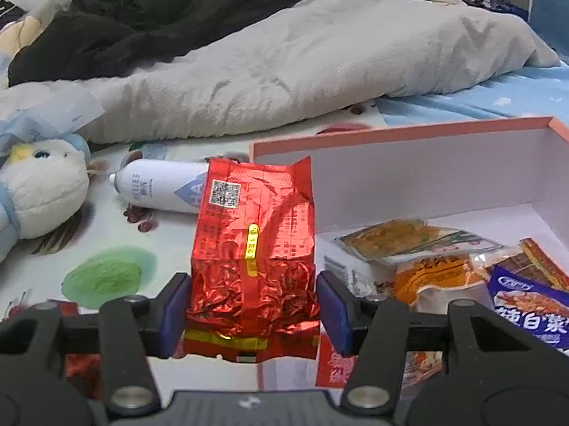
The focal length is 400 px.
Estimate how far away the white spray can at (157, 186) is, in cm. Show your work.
Actual size ≈ 5.9 cm
Endpoints: (156, 210), (159, 159)
Size in pixels = sqrt((159 - 156)^2 + (210 - 159)^2) = 51 px
Distance from the camera = focal length * actual size / size in pixels = 400 * 5.9 / 51 = 46.3 cm
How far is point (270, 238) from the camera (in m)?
0.15
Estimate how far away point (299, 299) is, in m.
0.14
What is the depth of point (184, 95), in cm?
57.8
